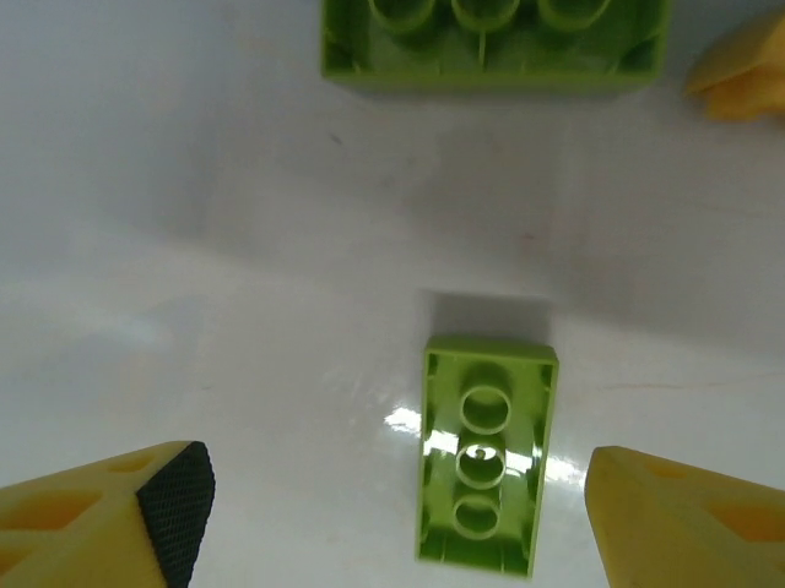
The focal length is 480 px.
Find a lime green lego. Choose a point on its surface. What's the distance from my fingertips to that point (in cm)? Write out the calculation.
Where the fingertips would meet: pixel (397, 466), depth ~ 9.4 cm
Lime green lego: pixel (488, 386), depth ~ 11.9 cm
Ahead = object depth - fingertip depth = 11.9 - 9.4 = 2.5 cm
Right of the fingertips ~ 2.3 cm
Down from the fingertips ~ -1.1 cm
Straight-line distance = sqrt(ahead**2 + right**2 + down**2) = sqrt(2.5**2 + 2.3**2 + (-1.1)**2) = 3.6 cm
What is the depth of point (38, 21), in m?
0.13
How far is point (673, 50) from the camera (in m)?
0.10
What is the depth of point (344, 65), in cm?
10.2
